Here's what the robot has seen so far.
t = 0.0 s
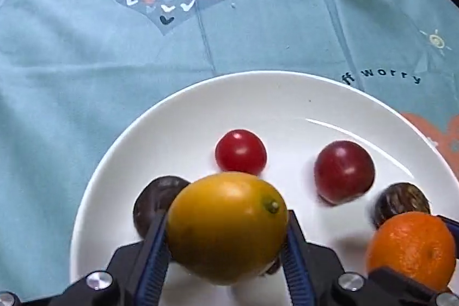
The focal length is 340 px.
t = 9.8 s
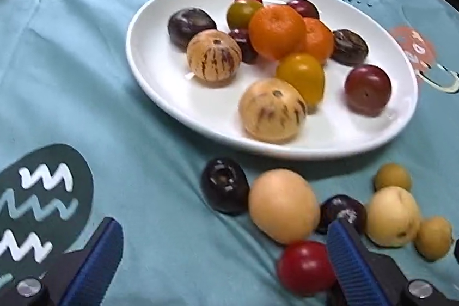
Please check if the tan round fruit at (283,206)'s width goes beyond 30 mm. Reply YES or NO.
YES.
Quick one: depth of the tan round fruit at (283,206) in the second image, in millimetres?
170
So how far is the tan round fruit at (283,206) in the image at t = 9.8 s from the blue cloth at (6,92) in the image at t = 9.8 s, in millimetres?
246
